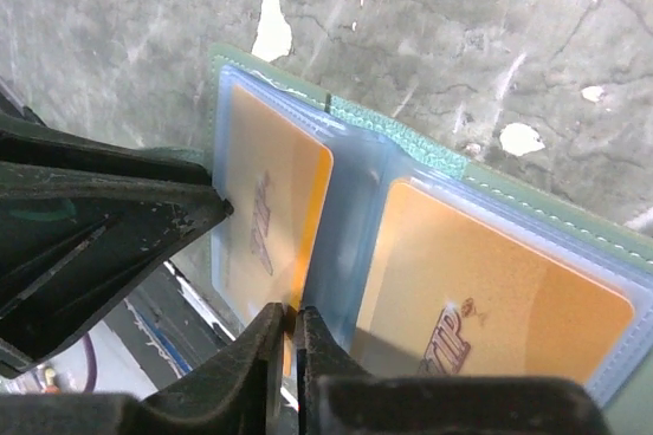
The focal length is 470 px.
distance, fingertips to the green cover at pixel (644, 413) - 3.6 inches
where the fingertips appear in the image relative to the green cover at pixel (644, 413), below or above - above
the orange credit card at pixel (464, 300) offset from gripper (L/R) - right: 1.5 inches
